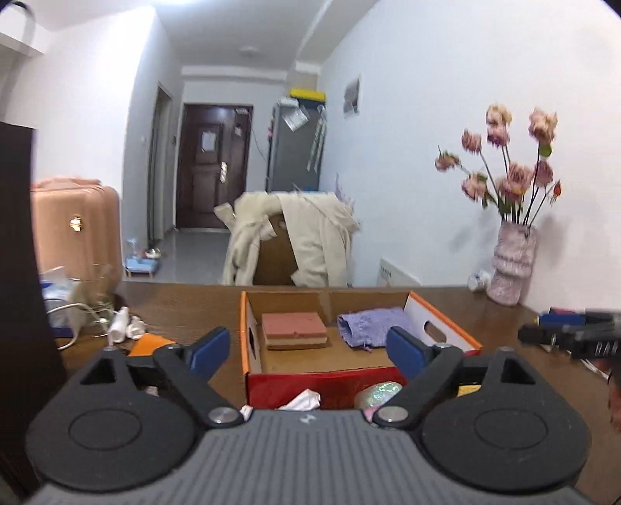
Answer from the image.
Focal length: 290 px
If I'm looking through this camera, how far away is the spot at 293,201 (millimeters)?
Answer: approx. 1174 millimeters
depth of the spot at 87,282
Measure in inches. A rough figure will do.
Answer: approx. 16 inches
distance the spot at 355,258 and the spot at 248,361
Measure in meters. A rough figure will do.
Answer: approx. 1.81 meters
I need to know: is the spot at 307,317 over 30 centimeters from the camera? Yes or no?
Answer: yes
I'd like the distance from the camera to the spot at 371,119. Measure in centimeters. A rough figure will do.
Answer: approx. 180 centimeters
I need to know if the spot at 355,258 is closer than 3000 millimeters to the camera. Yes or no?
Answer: yes
